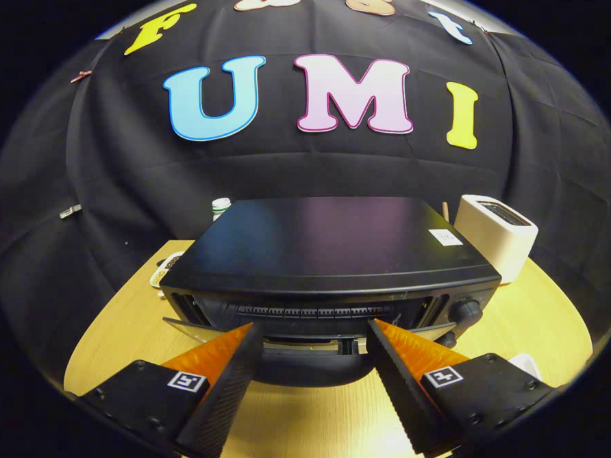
(1) what depth is the spot at pixel x=289, y=202 at
Solution: The range from the camera to the spot at pixel x=289, y=202 is 333 millimetres.
(2) Is the spot at pixel x=182, y=129 nearer to the point the photo was taken from than the spot at pixel x=165, y=222? Answer yes or no.
Solution: Yes.
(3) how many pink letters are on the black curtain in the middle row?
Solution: just one
(4) Need to know how much deeper the black toaster oven at x=330, y=253 is than the spot at pixel x=404, y=278.
Solution: From the camera, the black toaster oven at x=330, y=253 is more distant than the spot at pixel x=404, y=278 by 42 millimetres.
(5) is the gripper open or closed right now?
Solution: it's open
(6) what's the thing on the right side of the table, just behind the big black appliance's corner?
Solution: it's a white toaster.
(7) Would you say the spot at pixel x=258, y=116 lies more than 1000 millimetres from where the camera is? Answer yes or no.
Solution: No.
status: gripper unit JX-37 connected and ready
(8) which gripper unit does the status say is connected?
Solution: JX-37
